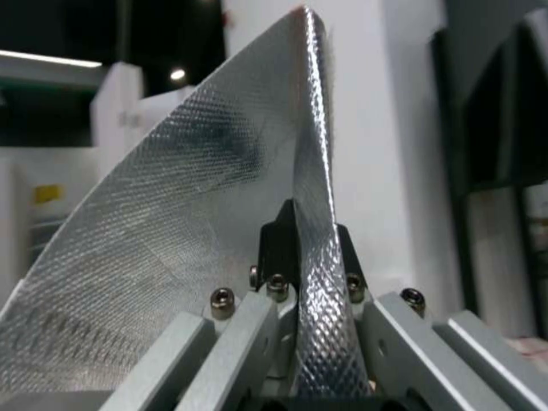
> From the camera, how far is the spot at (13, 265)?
268.8 centimeters.
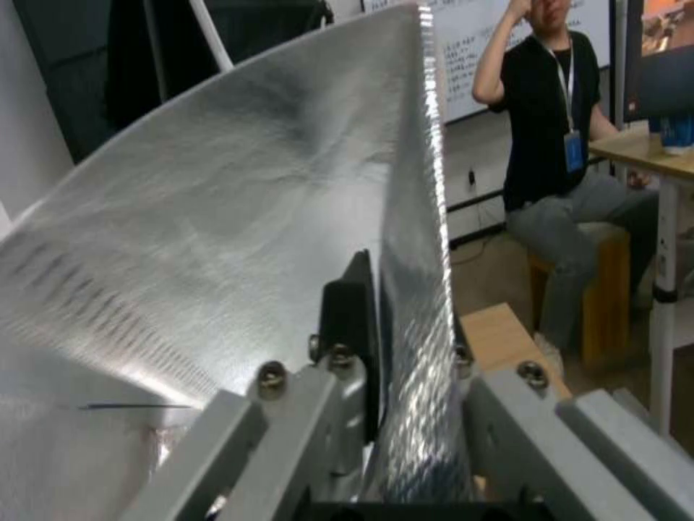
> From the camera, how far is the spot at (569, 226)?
136.9 centimeters.
